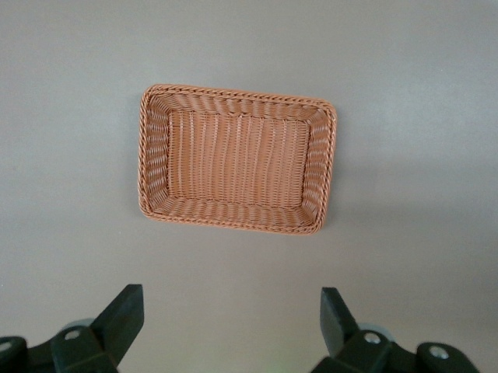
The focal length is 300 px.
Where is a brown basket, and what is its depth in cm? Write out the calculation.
Position in the image: (232, 158)
Opposite edges: (139, 149), (330, 168)
Size in pixels = √((330 − 139)² + (168 − 149)²) = 192 px
Actual size ≈ 34.4 cm
Distance = focal length × actual size ÷ size in pixels = 300 × 34.4 ÷ 192 = 53.8 cm
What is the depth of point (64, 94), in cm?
58.5
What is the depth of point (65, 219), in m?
0.63
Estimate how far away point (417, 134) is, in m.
0.58
